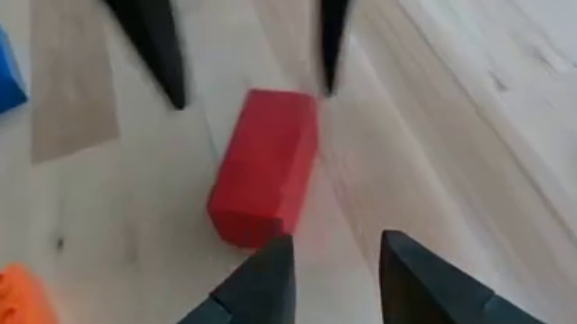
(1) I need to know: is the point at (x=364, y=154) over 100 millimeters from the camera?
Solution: yes
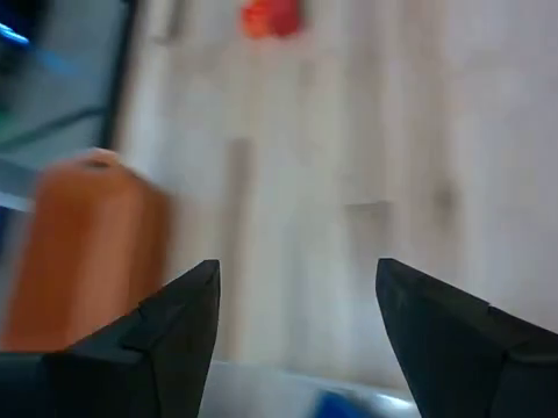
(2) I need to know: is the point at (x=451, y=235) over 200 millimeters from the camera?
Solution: yes
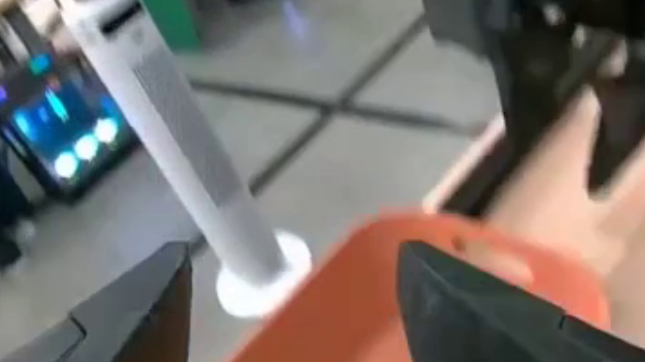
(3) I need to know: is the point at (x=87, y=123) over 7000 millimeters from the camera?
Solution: no
